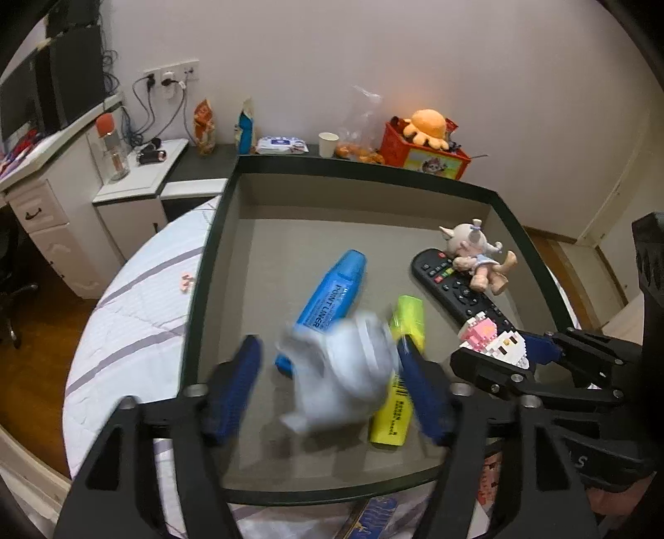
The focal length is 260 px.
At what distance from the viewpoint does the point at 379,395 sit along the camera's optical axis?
9.5cm

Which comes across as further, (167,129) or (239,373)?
(167,129)

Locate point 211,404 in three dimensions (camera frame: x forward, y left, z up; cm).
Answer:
(6.4, 3.5, -4.0)

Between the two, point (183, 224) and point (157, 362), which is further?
point (183, 224)

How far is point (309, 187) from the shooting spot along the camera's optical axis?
0.22 metres

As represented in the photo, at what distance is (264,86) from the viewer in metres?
0.75

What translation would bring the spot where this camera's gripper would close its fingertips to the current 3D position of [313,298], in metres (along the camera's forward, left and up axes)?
(0.040, 0.008, 0.018)

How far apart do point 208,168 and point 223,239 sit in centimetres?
80.2

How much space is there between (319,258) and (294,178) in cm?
7.5

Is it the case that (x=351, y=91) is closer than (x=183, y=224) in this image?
No

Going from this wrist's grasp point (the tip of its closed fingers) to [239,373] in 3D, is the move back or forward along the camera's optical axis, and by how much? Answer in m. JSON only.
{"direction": "back", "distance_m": 0.049}

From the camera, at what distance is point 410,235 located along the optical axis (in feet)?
0.81

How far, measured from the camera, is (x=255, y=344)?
3.98 inches

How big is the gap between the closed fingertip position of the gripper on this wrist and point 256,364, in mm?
44

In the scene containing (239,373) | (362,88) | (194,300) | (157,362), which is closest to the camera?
(239,373)

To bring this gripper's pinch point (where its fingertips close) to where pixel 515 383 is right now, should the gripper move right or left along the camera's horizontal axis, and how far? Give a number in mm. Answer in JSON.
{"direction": "right", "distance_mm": 86}

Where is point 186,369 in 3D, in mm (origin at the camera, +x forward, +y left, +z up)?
(95, 61, -42)

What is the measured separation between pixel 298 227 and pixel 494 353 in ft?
0.61

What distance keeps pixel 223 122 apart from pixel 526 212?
6.604ft

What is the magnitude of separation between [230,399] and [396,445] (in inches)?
4.62

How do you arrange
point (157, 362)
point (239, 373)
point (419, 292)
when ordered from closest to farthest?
point (239, 373)
point (157, 362)
point (419, 292)

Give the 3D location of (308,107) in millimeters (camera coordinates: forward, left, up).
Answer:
(852, 67, 651)

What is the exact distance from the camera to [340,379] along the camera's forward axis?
86 millimetres

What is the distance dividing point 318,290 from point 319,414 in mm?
98

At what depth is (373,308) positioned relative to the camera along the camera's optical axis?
0.618ft

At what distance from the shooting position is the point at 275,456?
0.386 feet

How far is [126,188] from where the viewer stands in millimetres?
642
